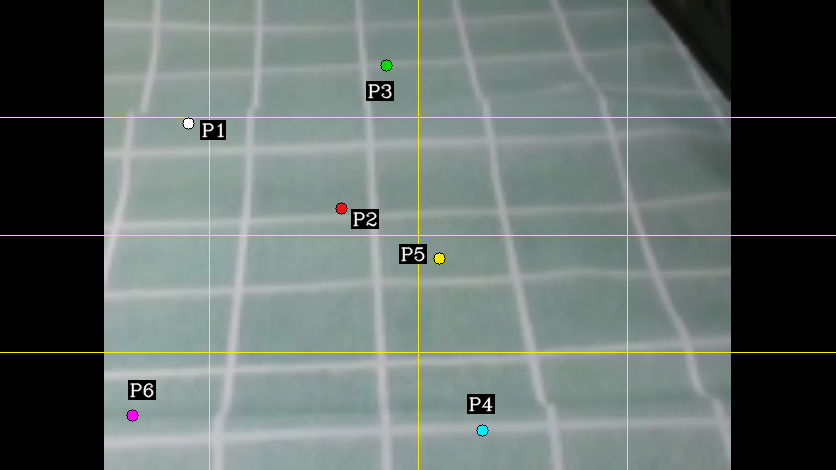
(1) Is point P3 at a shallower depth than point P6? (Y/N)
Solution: N
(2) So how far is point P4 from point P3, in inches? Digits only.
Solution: 9.7
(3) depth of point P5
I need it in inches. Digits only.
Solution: 16.2
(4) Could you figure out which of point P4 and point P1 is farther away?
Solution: point P1
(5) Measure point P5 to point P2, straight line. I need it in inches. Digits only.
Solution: 2.0
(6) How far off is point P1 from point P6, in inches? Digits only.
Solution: 6.9
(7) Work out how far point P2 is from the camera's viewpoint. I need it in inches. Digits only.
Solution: 17.2
